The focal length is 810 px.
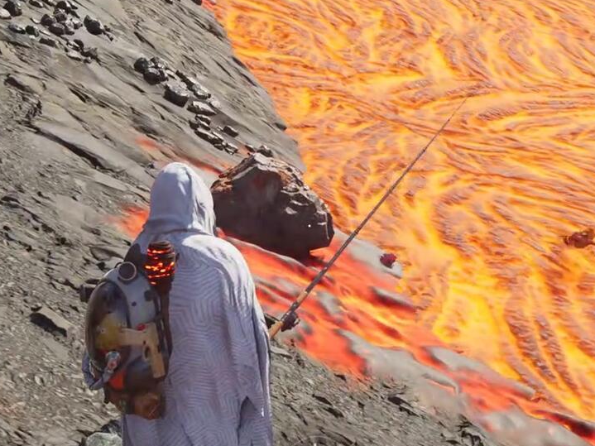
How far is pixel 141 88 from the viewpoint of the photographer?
9984 millimetres

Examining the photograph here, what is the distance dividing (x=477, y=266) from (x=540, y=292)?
79cm

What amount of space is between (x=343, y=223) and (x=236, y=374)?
721 cm

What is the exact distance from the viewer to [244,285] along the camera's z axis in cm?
274

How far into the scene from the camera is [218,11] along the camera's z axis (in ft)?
53.2

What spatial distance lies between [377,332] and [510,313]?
72.3 inches

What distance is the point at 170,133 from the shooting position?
30.5ft

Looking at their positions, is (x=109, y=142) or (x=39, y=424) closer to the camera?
(x=39, y=424)

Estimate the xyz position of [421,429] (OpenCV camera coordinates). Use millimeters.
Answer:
(942, 1563, 6102)

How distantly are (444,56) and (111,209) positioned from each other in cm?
1068

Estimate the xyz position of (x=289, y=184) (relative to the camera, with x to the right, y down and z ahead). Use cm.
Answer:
(-8, -39, 811)

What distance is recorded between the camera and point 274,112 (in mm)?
12528

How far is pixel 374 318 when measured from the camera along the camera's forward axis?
7743 mm

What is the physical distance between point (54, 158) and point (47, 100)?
113 cm

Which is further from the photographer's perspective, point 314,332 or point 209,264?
point 314,332

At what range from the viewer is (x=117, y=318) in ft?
8.50

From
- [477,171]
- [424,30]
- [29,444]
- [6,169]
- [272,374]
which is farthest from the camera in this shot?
[424,30]

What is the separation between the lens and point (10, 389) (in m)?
4.12

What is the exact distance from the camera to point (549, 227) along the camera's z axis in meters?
10.5

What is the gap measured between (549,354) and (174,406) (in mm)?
5961

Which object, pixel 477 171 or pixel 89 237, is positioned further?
pixel 477 171

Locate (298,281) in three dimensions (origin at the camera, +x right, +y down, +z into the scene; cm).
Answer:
(1, 55, 761)

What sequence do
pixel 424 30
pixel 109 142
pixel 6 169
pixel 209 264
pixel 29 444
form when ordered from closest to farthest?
pixel 209 264 → pixel 29 444 → pixel 6 169 → pixel 109 142 → pixel 424 30
